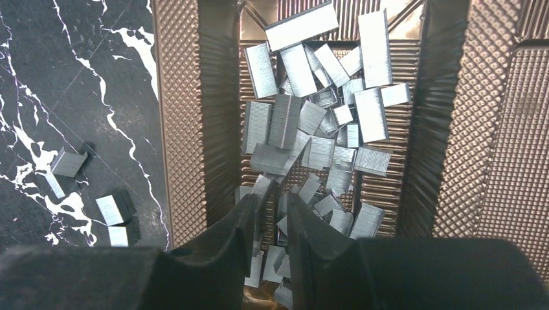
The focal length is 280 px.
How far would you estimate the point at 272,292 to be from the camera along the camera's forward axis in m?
0.182

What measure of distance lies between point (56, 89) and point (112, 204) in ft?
0.254

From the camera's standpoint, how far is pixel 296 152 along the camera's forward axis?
15.2cm

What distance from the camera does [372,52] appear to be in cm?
13.6

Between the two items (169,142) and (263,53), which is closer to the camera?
(169,142)

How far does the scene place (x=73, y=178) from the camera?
0.597 feet

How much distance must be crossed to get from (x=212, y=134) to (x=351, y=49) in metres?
0.082

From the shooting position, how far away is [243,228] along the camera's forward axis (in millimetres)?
96

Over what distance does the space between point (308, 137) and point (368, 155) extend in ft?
0.108

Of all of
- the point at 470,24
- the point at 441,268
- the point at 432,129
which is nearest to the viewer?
the point at 441,268

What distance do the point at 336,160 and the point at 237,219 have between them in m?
0.072

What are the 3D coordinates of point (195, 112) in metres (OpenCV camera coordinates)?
(-0.032, -0.018, 0.114)

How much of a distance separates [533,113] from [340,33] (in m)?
0.106

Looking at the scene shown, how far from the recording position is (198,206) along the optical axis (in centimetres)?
12.4

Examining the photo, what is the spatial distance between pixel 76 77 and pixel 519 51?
238mm

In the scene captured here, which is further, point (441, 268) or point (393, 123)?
point (393, 123)

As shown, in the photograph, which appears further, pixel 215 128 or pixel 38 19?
pixel 38 19

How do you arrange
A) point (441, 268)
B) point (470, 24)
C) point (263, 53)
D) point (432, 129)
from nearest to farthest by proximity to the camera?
point (441, 268) → point (470, 24) → point (432, 129) → point (263, 53)

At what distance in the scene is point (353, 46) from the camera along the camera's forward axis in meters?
0.142

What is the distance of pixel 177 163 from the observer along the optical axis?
119 millimetres

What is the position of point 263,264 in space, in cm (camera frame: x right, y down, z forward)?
(-0.7, 6.7, 17.5)

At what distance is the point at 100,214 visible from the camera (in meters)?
0.187

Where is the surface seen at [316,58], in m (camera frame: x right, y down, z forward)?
(0.021, -0.051, 0.144)
